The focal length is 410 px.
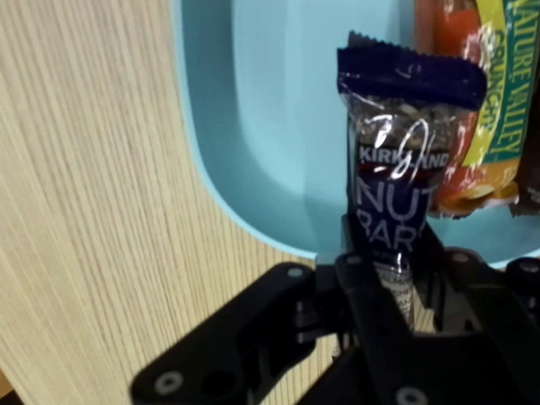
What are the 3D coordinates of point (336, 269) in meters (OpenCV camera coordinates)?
(0.020, 0.020, 0.119)

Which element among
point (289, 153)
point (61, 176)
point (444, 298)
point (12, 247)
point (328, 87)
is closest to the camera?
point (444, 298)

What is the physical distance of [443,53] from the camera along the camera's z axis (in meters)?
0.139

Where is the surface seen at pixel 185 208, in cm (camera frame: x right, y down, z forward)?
(-4.6, 0.4, 23.3)

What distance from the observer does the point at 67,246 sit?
26.1cm

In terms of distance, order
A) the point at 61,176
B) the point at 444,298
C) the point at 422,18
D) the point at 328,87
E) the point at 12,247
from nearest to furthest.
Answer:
the point at 444,298
the point at 422,18
the point at 328,87
the point at 61,176
the point at 12,247

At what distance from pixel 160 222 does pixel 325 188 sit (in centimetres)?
9.7

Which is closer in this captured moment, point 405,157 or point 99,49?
point 405,157

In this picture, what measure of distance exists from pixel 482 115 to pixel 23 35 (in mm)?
197

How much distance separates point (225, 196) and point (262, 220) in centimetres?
2.3

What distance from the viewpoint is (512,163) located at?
159mm

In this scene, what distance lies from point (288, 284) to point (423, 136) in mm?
63

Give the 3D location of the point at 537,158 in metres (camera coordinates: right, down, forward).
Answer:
(0.109, -0.018, 0.159)

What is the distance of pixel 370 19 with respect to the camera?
16.4 centimetres

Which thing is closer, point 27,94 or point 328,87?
point 328,87

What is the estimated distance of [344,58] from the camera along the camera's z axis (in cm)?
12.4

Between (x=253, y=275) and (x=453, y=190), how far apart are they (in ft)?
0.435

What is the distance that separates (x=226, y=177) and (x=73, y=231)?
11.6 centimetres

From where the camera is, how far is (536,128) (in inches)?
5.99

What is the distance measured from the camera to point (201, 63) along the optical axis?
0.163 meters

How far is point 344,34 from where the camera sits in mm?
169

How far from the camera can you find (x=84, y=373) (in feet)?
1.103
